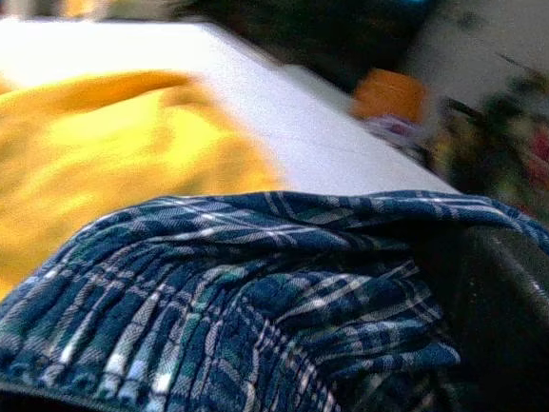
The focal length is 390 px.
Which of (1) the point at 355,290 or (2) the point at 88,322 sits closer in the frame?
(2) the point at 88,322

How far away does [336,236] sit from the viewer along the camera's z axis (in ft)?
0.301

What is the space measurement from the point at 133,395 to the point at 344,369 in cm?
4.6

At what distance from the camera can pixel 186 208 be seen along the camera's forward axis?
0.085 meters

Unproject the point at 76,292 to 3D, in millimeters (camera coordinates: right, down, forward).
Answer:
(-34, 15, 66)

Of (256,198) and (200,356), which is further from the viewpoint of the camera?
(256,198)

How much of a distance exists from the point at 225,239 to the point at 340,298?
2.9 cm

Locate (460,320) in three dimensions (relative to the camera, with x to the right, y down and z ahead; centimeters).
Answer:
(3.8, 2.3, 8.0)

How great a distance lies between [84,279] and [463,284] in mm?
74

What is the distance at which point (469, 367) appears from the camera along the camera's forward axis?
78 millimetres

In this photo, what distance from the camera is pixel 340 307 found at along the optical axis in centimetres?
8.7

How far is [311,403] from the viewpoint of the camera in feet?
0.262

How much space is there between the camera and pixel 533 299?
6.6 cm

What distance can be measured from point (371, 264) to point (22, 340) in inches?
2.87

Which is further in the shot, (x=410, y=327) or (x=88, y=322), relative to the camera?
(x=410, y=327)

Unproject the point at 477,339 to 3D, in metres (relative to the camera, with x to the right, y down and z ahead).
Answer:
(0.039, 0.026, 0.076)

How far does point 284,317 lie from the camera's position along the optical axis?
0.268ft

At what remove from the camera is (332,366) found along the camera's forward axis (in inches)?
3.36

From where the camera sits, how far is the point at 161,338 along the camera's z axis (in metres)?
0.067

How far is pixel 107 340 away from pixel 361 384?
56mm
